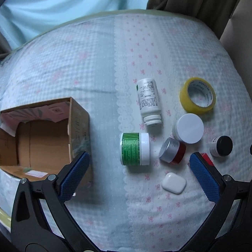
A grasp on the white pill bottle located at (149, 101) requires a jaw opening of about 0.04 meters.
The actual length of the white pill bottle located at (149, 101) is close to 0.10 meters.
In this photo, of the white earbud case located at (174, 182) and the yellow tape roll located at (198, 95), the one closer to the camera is the white earbud case.
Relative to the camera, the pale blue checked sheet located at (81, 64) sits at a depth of 0.30 meters.
